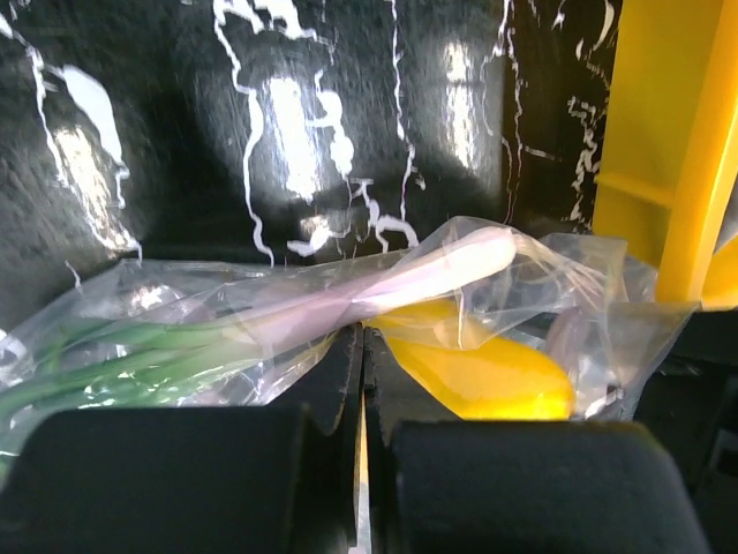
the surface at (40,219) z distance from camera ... 13 centimeters
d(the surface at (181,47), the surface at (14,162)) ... 6 centimeters
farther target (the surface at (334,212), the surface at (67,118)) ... the surface at (334,212)
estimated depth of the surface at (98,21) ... 12 centimeters
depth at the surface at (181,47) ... 13 centimeters
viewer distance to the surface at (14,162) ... 12 centimeters
